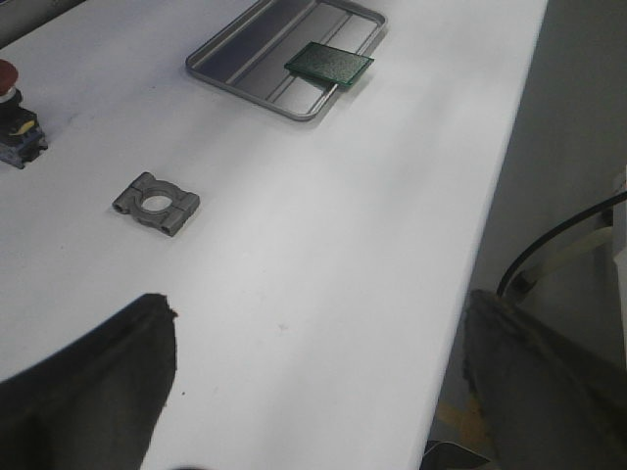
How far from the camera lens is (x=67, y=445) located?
0.070 metres

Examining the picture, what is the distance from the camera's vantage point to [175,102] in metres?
0.454

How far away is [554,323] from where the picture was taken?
124.3 centimetres

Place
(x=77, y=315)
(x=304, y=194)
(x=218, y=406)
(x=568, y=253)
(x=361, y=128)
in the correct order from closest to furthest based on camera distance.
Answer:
(x=218, y=406)
(x=77, y=315)
(x=304, y=194)
(x=361, y=128)
(x=568, y=253)

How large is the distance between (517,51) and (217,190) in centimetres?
43.6

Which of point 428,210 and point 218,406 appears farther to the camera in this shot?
point 428,210

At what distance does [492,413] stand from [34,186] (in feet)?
1.217

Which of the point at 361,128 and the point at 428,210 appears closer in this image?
the point at 428,210

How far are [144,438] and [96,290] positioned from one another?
0.835 ft

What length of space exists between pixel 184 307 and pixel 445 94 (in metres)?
0.363

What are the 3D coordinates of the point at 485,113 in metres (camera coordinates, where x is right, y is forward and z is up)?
(0.183, 0.518, 0.109)

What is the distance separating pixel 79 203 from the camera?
368 millimetres

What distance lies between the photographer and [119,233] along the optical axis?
35.8 centimetres

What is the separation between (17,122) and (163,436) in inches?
9.59

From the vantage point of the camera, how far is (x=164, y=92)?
459mm

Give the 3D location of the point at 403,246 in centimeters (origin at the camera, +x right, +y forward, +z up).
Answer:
(7.2, 38.8, -2.5)

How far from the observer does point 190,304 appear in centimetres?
33.1

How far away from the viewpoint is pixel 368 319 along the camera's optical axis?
0.343 metres

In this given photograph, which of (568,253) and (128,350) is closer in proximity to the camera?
(128,350)

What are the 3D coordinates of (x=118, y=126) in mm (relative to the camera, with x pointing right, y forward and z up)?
(-170, 422, 77)

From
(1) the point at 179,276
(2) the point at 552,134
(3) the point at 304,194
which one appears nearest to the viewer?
(1) the point at 179,276

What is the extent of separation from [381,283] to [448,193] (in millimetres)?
121

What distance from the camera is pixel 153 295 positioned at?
4.41 inches
